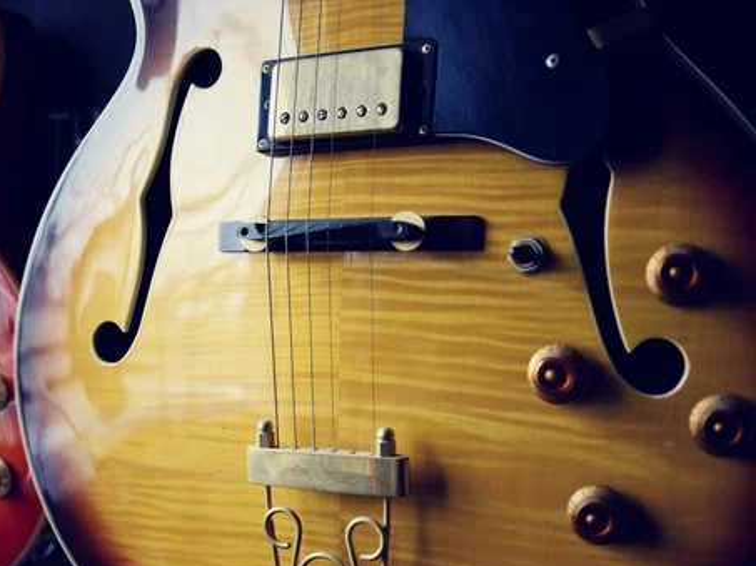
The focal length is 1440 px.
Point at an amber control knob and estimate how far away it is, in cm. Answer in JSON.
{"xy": [680, 274], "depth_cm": 69.4}
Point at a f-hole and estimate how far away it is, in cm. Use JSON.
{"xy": [156, 209], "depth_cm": 84.5}
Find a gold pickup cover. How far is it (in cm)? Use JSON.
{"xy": [336, 94], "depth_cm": 77.3}
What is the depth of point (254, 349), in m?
0.793
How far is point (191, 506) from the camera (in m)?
0.814
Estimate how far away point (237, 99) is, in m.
0.803
